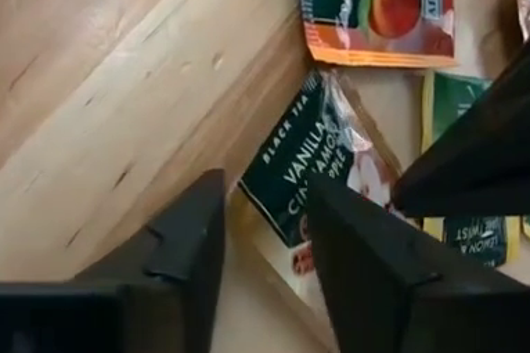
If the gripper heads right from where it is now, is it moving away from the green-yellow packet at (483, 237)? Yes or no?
No.
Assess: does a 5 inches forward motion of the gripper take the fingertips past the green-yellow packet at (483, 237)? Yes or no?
Yes.
